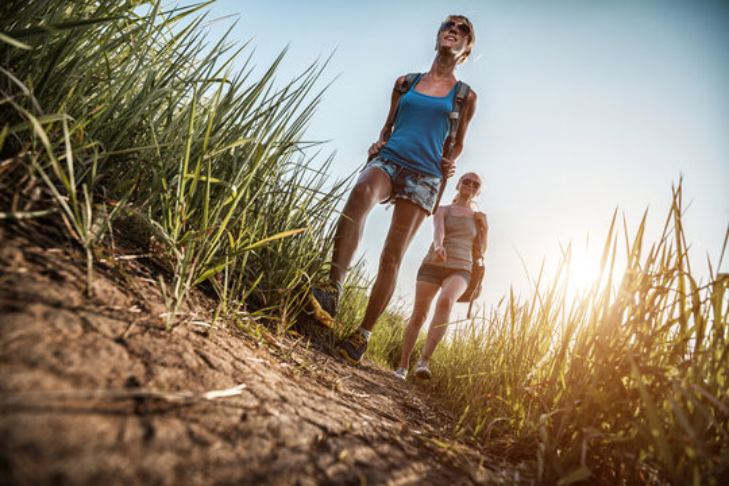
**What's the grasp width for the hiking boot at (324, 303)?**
0.11 m.

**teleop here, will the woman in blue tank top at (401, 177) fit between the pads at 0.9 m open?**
Yes.

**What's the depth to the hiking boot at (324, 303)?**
1.62 m.

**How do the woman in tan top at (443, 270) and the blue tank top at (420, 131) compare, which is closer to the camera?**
The blue tank top.

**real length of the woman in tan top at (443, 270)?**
1.45 m.

